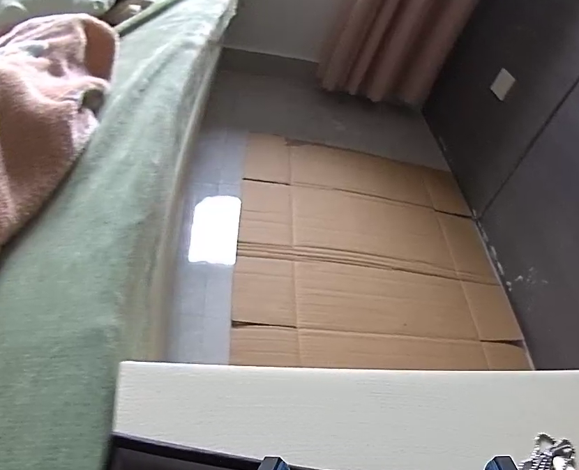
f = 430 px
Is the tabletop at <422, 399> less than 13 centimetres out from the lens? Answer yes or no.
no
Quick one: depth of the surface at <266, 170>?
1.148 metres from the camera.
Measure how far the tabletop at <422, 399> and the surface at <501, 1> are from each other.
~1.466 metres
